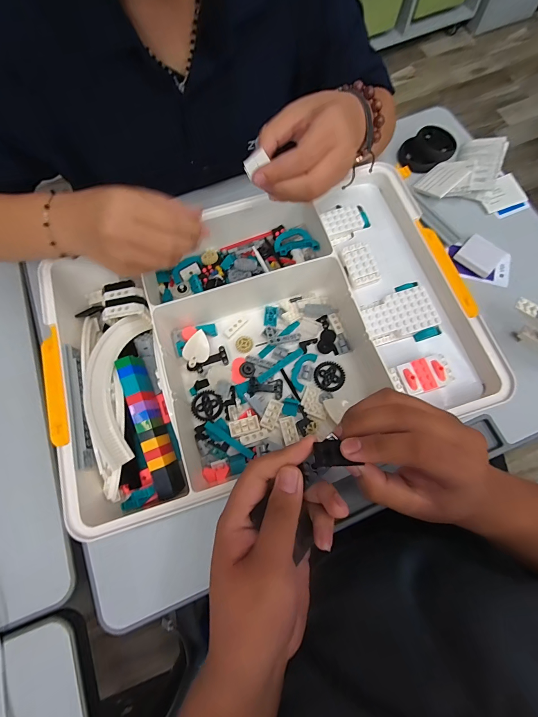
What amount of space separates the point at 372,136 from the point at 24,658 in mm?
600

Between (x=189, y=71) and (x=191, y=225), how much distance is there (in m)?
0.206

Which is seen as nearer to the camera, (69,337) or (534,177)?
(69,337)

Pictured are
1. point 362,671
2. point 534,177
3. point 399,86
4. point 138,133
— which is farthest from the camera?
point 399,86

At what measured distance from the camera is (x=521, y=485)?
27.1cm

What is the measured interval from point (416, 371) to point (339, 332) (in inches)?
4.12

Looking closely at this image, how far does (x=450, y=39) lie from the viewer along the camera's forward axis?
1435 mm

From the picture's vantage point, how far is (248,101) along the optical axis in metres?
0.386

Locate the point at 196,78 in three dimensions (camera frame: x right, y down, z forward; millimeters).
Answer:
(-79, -304, 355)

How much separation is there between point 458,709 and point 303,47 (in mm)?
602

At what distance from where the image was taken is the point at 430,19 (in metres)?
1.392

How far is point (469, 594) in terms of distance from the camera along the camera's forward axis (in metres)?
0.277

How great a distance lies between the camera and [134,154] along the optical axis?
394 mm

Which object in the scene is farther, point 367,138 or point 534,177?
point 534,177

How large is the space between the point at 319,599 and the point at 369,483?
205mm

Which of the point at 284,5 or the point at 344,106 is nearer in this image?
the point at 344,106

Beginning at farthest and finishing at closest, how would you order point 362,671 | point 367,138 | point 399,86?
point 399,86
point 367,138
point 362,671

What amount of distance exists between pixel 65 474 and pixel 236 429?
160 mm

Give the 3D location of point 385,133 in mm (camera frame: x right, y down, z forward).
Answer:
(161, -312, 453)

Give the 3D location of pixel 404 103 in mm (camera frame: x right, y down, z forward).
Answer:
(587, -1108, 1418)

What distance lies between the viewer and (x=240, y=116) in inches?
15.51

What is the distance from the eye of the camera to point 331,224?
1.232 feet

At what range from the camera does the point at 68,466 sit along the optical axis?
0.291 meters
